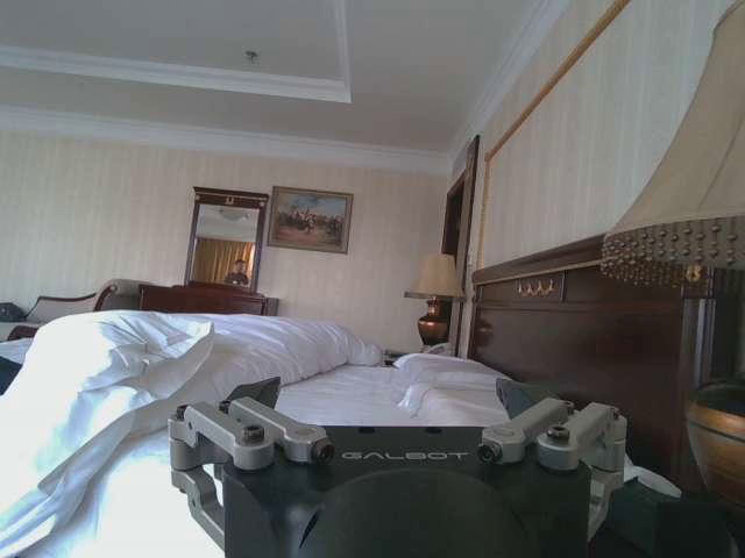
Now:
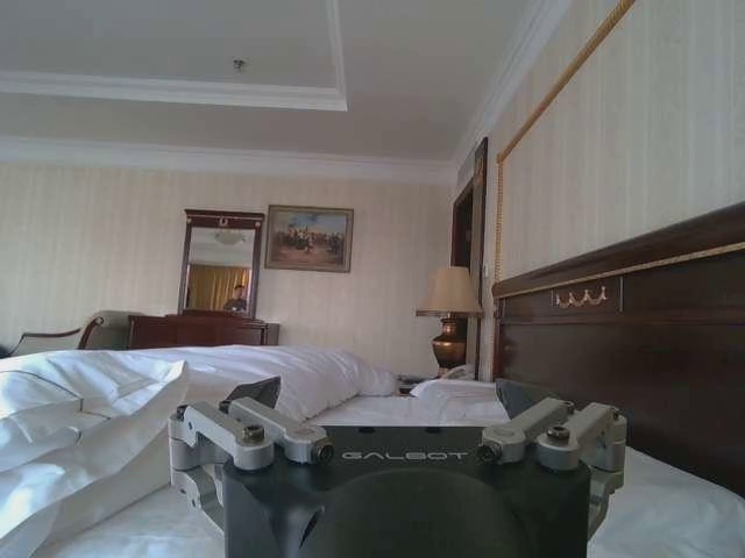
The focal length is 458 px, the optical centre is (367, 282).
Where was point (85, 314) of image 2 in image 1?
[98, 281]
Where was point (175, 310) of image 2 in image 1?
[181, 282]
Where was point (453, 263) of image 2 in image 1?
[443, 249]
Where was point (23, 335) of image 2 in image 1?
[39, 298]
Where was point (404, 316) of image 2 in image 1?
[394, 297]
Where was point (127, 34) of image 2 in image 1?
[149, 23]
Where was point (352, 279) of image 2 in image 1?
[348, 260]
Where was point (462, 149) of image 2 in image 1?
[457, 143]
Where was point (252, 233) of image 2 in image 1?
[256, 212]
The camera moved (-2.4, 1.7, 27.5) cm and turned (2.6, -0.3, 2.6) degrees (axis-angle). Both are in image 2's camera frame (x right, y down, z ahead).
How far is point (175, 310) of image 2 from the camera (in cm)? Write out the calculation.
In image 1: (181, 282)
Lens distortion: small
Without the rotation = (181, 282) rotated by (-2.6, 0.3, -2.6) degrees = (184, 311)
Shift in x = 184 - 175 = 9 px, too small to triangulate
Estimated depth ≈ 401.3 cm
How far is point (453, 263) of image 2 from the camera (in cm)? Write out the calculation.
In image 1: (443, 249)
Lens distortion: small
Without the rotation = (443, 249) rotated by (-2.6, 0.3, -2.6) degrees = (444, 266)
Shift in x = 444 - 453 = -9 px, too small to triangulate
Estimated depth ≈ 392.8 cm
